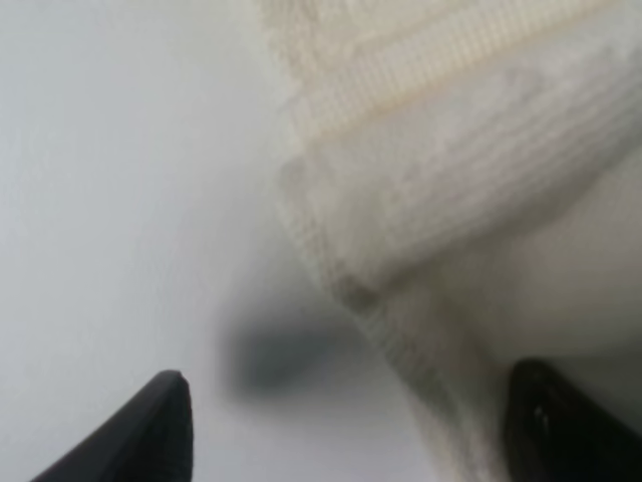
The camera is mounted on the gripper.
closest to cam between pixel (612, 70) and pixel (280, 283)? Answer: Pixel (612, 70)
Depth estimate for pixel (220, 463), please. Answer: About 12.9 centimetres
how far away is pixel (487, 462) from pixel (110, 293) Answer: About 7.8 centimetres
What depth would a depth sensor at the camera report for pixel (257, 210)? Answer: About 10.7 centimetres
Can you tell if pixel (487, 462) is more than 5.8 centimetres away from the camera? Reply YES or NO. Answer: YES
Pixel (524, 291) is less than 8 centimetres from camera, true? Reply YES or NO. Answer: NO
Say the depth of pixel (110, 293). Answer: About 11.7 centimetres
